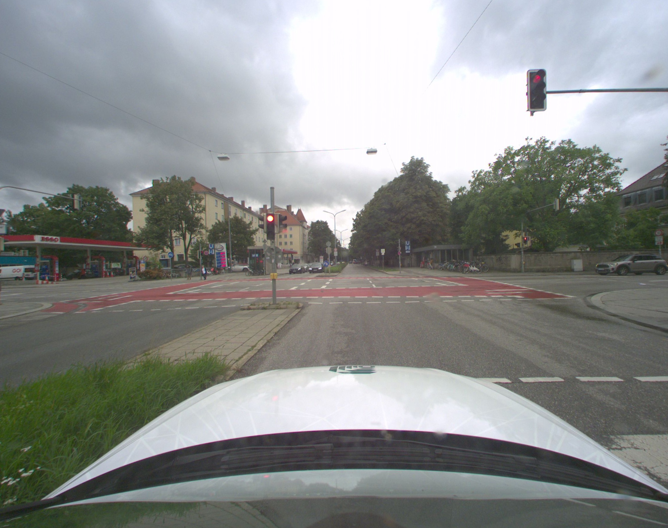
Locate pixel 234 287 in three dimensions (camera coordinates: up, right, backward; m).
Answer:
(-1.53, -6.39, -18.69)

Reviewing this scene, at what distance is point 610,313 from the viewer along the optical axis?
711cm

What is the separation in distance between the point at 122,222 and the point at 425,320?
8630cm

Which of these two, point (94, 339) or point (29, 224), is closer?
point (94, 339)

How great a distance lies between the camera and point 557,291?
11.9m

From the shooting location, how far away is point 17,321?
939 cm

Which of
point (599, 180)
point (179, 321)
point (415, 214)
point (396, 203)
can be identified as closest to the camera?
point (179, 321)

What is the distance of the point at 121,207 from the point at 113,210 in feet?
9.93

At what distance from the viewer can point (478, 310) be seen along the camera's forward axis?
8160 millimetres

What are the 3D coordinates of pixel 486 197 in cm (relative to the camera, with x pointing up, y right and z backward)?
(610, 1415, -2512)

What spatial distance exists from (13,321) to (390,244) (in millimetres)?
45531

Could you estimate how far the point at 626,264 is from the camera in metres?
19.5

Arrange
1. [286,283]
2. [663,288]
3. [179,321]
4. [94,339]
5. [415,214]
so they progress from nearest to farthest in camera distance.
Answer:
1. [94,339]
2. [179,321]
3. [663,288]
4. [286,283]
5. [415,214]

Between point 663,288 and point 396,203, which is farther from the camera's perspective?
point 396,203

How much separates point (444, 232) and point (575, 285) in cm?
3783

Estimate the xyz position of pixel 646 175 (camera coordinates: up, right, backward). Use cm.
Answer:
(1256, 4500, -3770)

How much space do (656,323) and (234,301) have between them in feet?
41.5

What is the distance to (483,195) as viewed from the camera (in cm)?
2598

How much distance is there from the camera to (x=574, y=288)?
12.7m

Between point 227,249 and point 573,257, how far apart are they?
163ft

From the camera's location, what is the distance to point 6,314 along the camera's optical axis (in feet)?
33.9

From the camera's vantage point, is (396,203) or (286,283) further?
(396,203)

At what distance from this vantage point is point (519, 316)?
23.4ft
